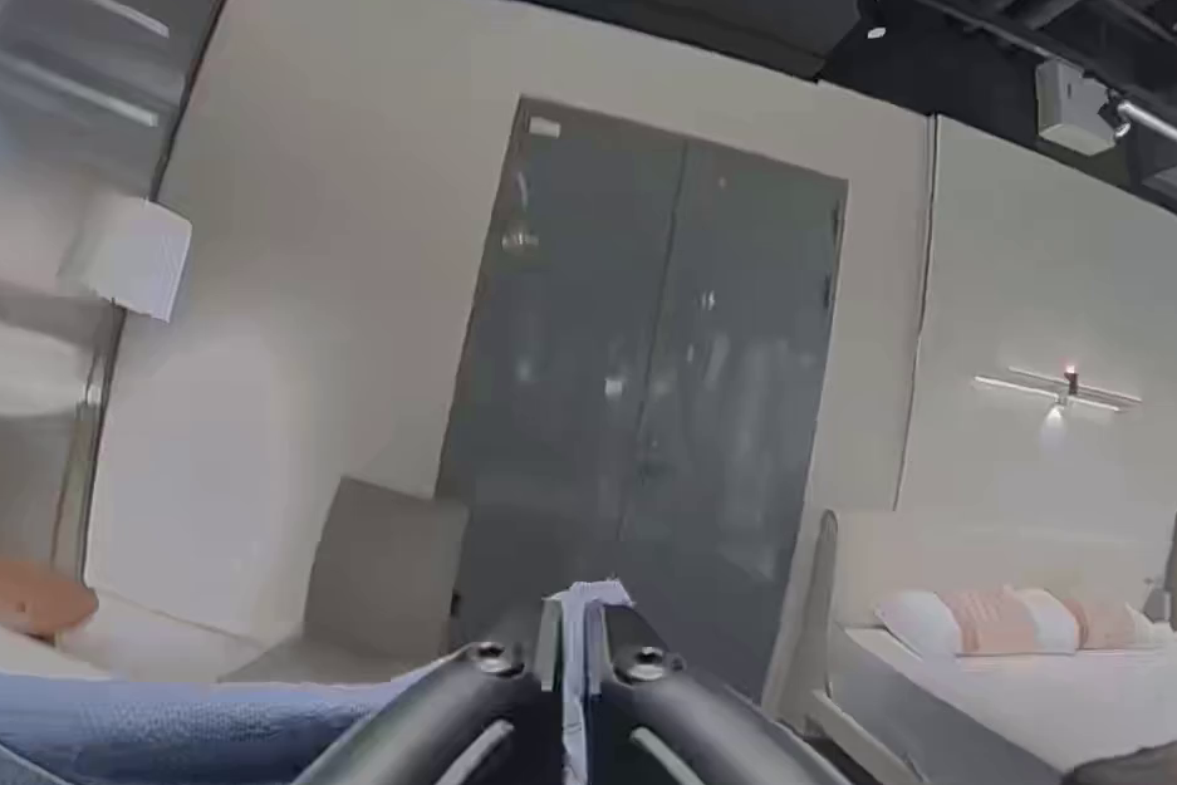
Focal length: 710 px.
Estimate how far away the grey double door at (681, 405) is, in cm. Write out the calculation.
True size ≈ 146.3 cm
Opposite edges: (461, 357), (814, 435)
Size in the image = √((814 - 461)² + (435 - 357)²) = 362 px
Depth = focal length · true size / size in the image = 710 · 146.3 / 362 = 286.9 cm
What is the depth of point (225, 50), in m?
2.658
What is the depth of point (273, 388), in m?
2.495
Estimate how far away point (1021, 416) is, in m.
2.954
